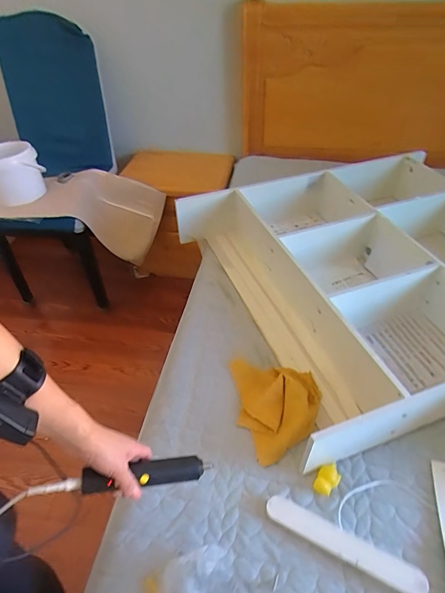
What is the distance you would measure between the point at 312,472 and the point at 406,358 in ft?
1.22

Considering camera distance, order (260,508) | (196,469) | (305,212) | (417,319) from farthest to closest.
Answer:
1. (305,212)
2. (417,319)
3. (260,508)
4. (196,469)

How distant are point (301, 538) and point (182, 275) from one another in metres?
1.26

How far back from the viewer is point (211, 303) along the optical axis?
0.99 meters

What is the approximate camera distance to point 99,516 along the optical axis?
97.5 centimetres

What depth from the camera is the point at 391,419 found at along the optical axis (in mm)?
621

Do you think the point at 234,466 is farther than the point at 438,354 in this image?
No

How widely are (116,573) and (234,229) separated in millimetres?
839

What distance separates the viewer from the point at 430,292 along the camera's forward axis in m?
0.90

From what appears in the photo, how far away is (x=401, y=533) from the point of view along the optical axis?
575 mm

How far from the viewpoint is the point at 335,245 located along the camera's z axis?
1.00 m

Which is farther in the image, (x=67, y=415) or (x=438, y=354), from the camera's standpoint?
(x=438, y=354)

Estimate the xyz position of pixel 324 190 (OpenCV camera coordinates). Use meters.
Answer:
(0.307, -0.314, 1.142)

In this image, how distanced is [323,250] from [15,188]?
101.9cm

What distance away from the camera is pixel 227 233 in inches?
43.17

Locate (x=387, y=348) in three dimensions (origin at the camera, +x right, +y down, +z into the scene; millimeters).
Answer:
(390, 124, 865)

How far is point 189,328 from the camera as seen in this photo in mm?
939

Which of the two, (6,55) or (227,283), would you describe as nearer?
(227,283)

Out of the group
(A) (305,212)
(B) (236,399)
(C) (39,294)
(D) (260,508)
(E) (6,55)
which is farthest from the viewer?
(C) (39,294)

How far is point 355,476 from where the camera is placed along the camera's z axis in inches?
25.30

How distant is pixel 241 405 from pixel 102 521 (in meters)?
0.57

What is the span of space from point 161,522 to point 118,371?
839 mm

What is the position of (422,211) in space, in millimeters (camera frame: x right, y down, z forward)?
(579, -243, 1096)
